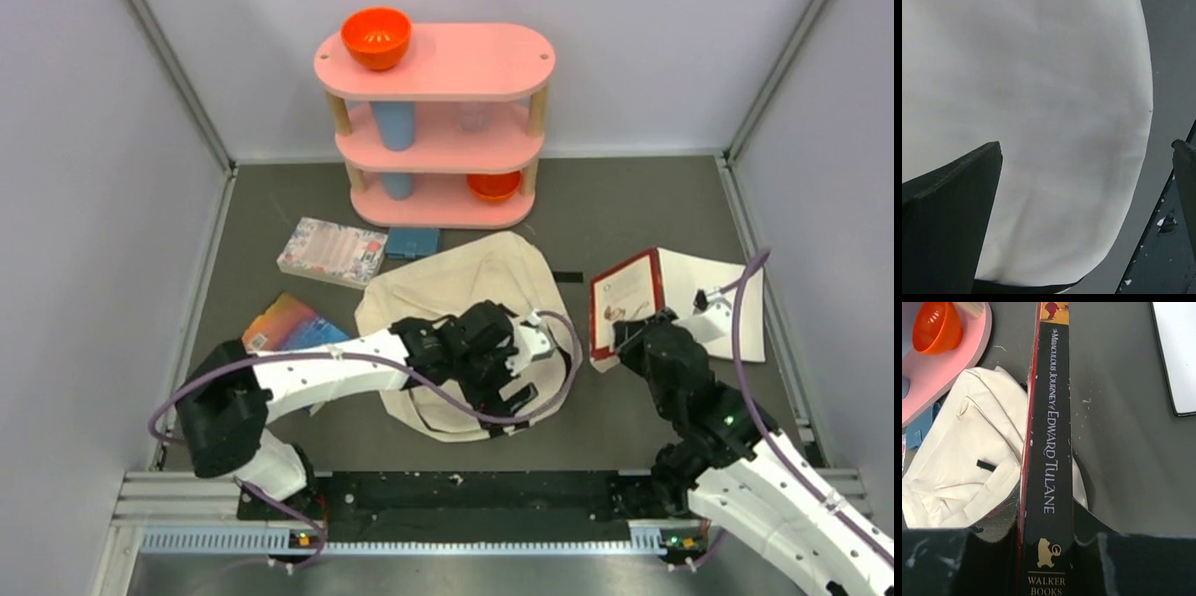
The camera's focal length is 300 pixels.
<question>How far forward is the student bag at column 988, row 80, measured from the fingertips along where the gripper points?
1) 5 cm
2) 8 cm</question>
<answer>1)</answer>
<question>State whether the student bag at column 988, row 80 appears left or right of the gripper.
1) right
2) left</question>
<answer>2)</answer>
